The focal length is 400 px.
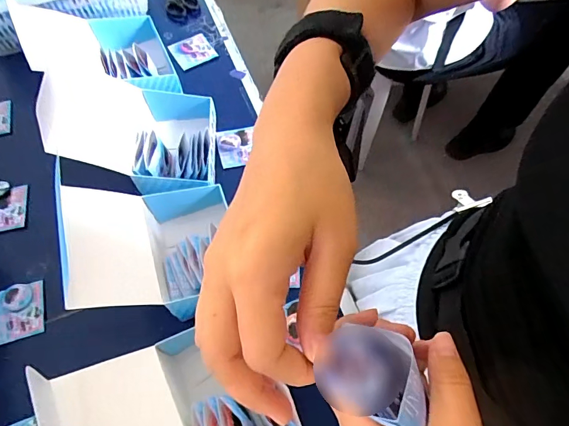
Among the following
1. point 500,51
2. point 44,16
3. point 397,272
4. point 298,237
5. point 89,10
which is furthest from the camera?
point 500,51

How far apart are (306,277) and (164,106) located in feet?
1.679

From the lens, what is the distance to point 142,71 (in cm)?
60.7

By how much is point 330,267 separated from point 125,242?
0.328 m

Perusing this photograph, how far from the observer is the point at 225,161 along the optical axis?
23.52 inches

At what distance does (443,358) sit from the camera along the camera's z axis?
195 mm

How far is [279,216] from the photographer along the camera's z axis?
16.1cm

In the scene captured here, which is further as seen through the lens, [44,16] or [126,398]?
[44,16]

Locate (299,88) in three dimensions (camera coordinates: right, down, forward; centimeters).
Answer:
(0.8, -6.2, 19.8)

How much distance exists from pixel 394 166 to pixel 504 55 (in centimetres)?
65.1

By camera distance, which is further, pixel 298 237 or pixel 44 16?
pixel 44 16

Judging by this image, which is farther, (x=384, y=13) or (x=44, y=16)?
(x=44, y=16)

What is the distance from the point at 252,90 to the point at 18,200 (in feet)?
1.280

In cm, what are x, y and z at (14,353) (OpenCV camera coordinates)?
(-32.0, 16.7, 47.5)

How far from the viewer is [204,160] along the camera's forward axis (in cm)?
54.5

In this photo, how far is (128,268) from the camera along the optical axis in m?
0.415

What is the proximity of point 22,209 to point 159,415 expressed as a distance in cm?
36.8

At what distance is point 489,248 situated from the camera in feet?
1.008

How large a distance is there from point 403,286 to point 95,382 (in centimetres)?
29.9

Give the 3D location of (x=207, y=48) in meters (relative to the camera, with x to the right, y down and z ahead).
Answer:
(-0.136, -0.292, 0.708)

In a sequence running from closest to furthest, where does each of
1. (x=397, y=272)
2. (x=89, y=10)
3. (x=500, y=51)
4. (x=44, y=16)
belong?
1. (x=397, y=272)
2. (x=44, y=16)
3. (x=89, y=10)
4. (x=500, y=51)

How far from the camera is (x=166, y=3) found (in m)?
0.763

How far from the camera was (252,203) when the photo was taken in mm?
171
